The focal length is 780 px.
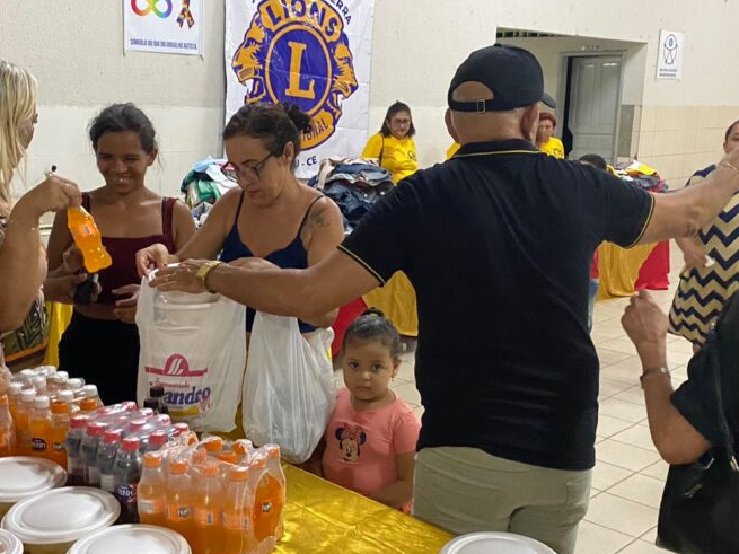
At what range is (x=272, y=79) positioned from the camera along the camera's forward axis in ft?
20.2

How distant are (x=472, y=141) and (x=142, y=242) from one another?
1294 millimetres

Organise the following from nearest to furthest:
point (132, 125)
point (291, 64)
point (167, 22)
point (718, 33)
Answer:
point (132, 125) < point (167, 22) < point (291, 64) < point (718, 33)

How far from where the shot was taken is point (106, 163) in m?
2.53

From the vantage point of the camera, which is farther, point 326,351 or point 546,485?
point 326,351

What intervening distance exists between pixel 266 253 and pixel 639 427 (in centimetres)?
325

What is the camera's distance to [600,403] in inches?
206

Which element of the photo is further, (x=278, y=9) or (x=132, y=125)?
(x=278, y=9)

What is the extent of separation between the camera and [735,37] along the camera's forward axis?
11.9 metres

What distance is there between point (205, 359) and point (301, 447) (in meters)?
0.37

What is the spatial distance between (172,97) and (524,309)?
439 centimetres

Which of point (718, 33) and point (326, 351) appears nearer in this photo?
point (326, 351)

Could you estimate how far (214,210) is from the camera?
2.54 meters

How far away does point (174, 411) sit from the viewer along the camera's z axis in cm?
203

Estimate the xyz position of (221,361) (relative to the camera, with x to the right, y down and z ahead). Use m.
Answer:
(-0.40, 0.23, 2.07)

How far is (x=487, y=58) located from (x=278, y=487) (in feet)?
3.28

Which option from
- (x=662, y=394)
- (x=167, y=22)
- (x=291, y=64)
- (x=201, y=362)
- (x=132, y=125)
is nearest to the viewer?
(x=662, y=394)

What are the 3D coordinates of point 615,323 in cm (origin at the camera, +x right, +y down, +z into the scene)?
(218, 42, 726)

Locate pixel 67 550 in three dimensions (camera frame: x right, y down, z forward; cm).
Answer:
(-60, 54, 149)

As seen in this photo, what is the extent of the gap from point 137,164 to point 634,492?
284 centimetres

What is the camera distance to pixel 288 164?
2.40 m

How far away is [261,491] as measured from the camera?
5.11 ft

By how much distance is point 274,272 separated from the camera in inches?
73.5
